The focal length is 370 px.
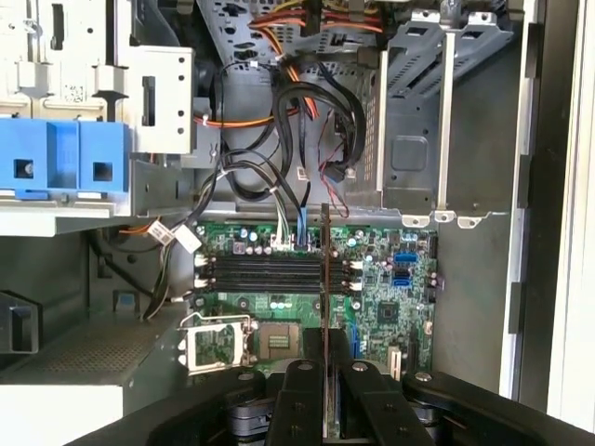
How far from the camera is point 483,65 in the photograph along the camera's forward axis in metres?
0.282

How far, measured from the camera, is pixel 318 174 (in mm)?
367

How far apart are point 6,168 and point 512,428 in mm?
253

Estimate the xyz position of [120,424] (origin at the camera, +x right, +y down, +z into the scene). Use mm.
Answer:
(-41, 45, 83)

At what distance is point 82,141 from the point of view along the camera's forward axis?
0.200 m

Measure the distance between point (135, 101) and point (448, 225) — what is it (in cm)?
28.7

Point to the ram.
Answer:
(324, 269)

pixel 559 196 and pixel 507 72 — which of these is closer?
pixel 559 196

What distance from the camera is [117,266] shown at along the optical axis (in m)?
0.368

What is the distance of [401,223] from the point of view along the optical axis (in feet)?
1.228

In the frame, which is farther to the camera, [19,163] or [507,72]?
[507,72]

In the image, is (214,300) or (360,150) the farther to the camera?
(214,300)

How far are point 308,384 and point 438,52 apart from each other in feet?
0.798

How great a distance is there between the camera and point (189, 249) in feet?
1.090

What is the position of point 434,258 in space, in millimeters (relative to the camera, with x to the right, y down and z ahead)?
(137, 32, 368)

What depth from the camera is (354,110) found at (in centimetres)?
27.0

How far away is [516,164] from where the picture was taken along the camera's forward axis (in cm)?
21.6

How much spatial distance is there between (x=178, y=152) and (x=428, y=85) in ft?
0.759
